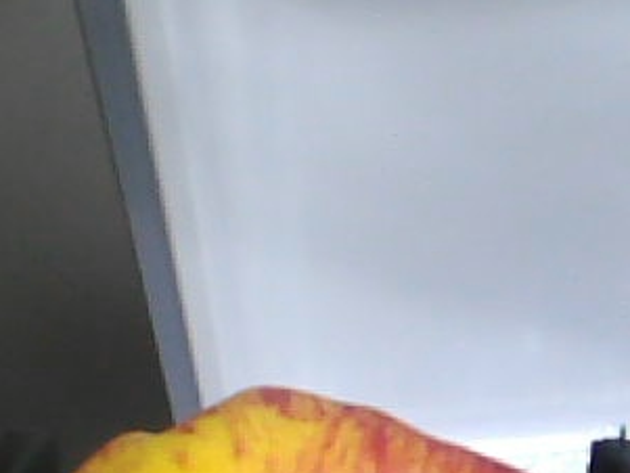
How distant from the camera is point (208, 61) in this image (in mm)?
375

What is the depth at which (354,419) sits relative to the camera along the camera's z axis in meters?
0.098

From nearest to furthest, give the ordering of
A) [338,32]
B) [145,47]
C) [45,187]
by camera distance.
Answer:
[145,47] < [338,32] < [45,187]

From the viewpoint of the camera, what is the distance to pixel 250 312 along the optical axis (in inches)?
18.89

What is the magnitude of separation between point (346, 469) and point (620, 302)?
0.472m

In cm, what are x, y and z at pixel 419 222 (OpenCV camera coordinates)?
(4.9, -0.6, 47.9)

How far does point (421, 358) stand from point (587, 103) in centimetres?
17.5

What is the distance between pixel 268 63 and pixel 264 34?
1.3 cm

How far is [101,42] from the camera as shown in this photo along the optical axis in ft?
1.193

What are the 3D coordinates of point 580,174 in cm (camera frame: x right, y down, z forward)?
(12.1, -2.8, 47.0)

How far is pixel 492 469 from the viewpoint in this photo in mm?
97

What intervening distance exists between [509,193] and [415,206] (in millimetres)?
44

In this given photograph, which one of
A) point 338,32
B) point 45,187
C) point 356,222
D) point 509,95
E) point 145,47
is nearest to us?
point 145,47

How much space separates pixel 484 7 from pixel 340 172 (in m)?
0.096

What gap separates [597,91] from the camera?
0.437 meters

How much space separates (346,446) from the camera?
0.094 m

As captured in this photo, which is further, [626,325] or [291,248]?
[626,325]

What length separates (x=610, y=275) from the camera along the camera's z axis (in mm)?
522

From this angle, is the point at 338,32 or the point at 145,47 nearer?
the point at 145,47

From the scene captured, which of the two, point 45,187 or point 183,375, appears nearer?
point 183,375

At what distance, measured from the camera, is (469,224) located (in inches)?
19.07

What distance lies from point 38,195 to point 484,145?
124.2 cm

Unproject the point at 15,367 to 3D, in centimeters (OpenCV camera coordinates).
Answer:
(-39.4, 17.3, 137.1)
